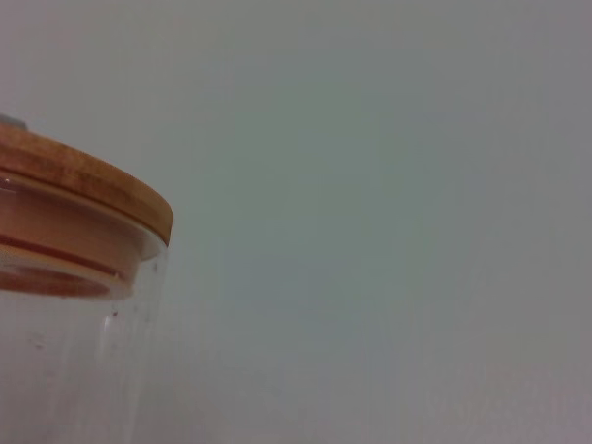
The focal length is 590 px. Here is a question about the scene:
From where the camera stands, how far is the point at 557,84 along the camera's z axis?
1.160 feet

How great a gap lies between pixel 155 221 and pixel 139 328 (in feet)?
0.478

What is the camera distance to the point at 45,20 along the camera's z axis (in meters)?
0.410

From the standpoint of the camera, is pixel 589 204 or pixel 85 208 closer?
pixel 85 208

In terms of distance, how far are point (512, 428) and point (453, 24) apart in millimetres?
240

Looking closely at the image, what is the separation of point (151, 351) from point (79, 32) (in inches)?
8.63

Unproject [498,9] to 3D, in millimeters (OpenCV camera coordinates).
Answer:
(126, -132, 370)

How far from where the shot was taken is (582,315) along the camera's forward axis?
12.74 inches

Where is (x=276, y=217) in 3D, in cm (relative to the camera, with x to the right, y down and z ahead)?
(-1.2, -0.3, 36.1)

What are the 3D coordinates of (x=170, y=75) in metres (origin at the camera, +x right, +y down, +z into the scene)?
(-0.082, -0.096, 0.392)

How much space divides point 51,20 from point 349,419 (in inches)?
12.77

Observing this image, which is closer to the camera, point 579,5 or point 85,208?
point 85,208

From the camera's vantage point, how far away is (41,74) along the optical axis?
15.78 inches

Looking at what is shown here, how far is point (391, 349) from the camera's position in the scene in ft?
1.098

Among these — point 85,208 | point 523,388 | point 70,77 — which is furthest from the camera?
point 70,77

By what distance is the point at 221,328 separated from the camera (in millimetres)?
350

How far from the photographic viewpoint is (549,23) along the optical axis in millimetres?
363

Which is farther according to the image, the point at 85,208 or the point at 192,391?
the point at 192,391

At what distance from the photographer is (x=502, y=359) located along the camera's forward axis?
0.325 m

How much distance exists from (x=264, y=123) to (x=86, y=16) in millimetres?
147

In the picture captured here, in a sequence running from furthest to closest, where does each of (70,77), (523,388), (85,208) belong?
(70,77) > (523,388) > (85,208)

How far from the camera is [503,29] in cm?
36.6

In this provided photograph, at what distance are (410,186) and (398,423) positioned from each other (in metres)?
0.135
